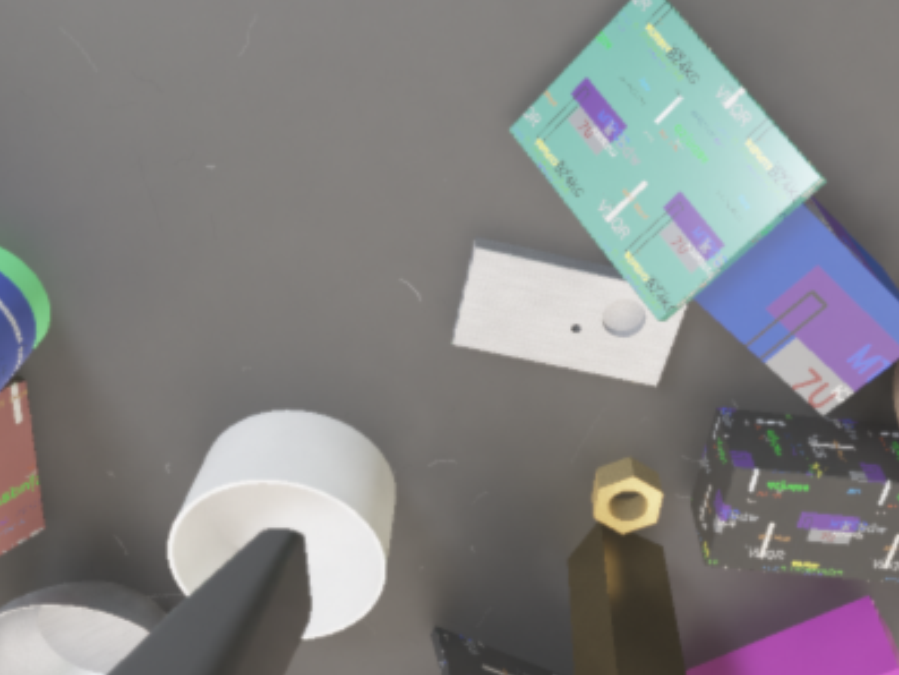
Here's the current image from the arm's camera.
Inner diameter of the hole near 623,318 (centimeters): 2
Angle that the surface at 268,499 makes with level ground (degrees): 0
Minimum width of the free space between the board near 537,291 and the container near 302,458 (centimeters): 8
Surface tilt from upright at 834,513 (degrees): 90
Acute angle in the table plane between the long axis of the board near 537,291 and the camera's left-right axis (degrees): 11
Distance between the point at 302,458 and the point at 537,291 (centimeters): 13
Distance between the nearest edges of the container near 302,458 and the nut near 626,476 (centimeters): 10
